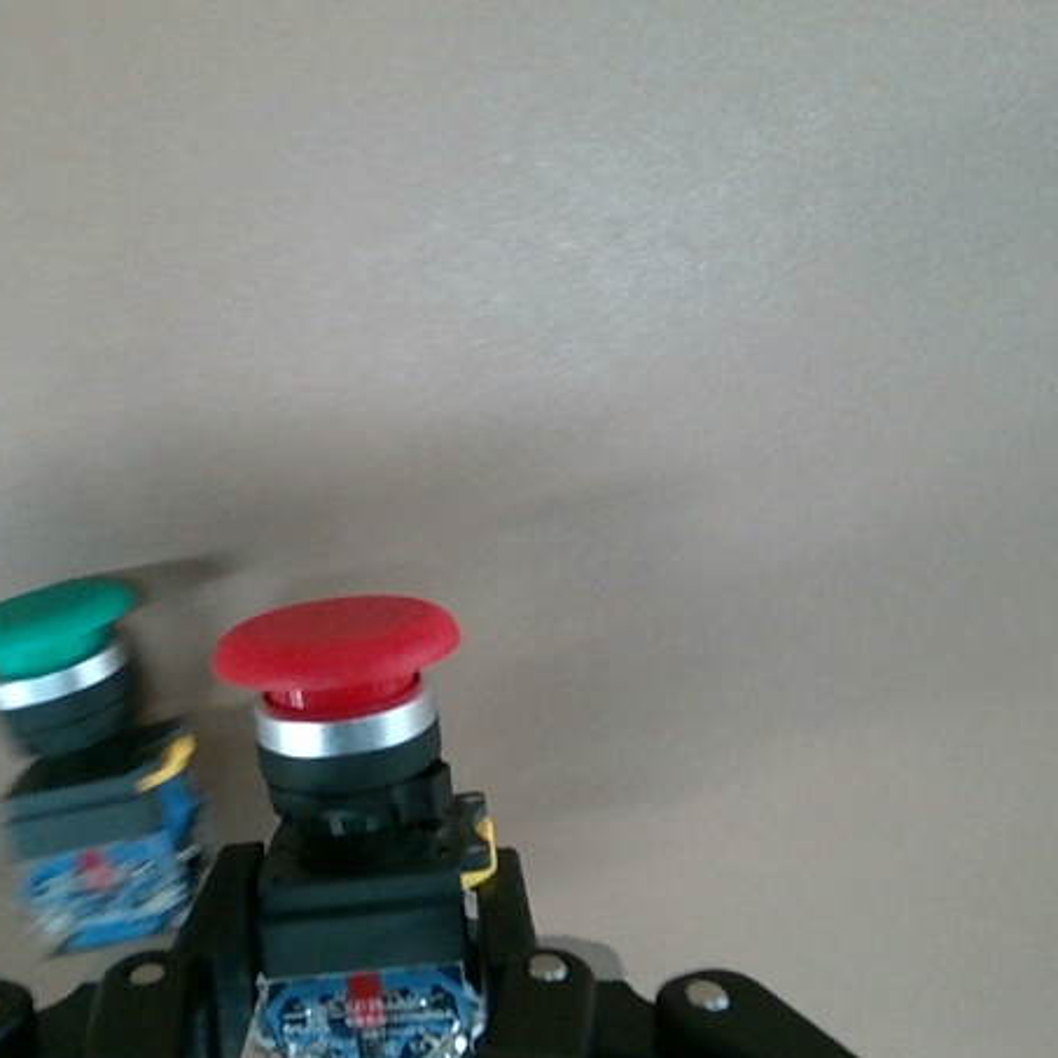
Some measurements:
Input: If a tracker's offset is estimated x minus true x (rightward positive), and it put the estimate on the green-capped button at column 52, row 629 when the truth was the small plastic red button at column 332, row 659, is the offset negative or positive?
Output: negative
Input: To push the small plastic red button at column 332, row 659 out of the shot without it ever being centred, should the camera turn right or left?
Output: right
